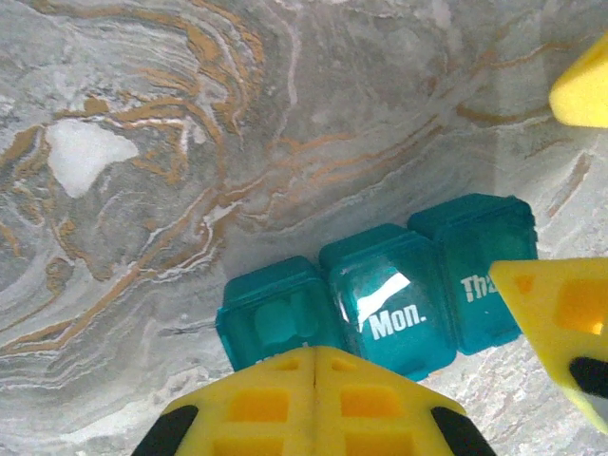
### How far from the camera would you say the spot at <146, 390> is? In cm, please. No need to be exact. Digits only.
11

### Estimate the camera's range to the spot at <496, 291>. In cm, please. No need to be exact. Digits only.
10

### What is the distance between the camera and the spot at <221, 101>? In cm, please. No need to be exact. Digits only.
10

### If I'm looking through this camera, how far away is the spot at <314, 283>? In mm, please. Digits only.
93

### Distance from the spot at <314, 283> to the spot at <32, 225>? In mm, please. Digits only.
76

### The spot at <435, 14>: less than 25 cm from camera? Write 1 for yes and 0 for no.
1

